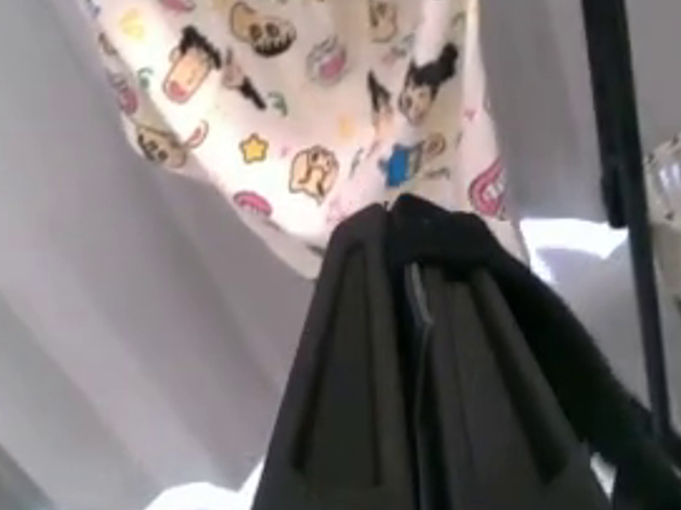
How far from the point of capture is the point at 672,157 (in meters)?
0.952

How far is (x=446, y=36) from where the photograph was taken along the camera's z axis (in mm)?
434

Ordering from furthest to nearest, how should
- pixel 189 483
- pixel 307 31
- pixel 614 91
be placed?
1. pixel 189 483
2. pixel 614 91
3. pixel 307 31

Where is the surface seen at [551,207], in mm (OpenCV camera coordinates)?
(336, -75, 1303)

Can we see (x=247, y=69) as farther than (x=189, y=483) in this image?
No

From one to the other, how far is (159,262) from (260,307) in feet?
0.549

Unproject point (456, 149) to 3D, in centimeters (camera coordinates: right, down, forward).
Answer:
(6.9, -6.3, 48.9)

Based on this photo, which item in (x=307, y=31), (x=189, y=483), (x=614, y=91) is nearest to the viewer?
(x=307, y=31)

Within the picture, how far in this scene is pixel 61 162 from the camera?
897 mm

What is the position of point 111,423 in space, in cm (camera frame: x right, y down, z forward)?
(-30.8, 22.8, 108.5)

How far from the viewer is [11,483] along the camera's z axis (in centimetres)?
107.4

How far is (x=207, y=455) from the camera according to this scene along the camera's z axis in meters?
1.165

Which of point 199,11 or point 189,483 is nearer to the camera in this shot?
point 199,11

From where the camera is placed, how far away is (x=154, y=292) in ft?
3.353

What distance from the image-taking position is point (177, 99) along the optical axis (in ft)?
2.016

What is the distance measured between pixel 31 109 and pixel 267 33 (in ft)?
1.346

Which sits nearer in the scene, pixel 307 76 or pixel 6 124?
pixel 307 76

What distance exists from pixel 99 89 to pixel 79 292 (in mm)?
251

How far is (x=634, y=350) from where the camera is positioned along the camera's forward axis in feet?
4.090

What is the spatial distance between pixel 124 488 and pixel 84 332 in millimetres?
276

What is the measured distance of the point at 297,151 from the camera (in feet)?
1.975

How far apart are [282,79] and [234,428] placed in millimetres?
708

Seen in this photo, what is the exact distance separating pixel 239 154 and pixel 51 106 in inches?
13.98
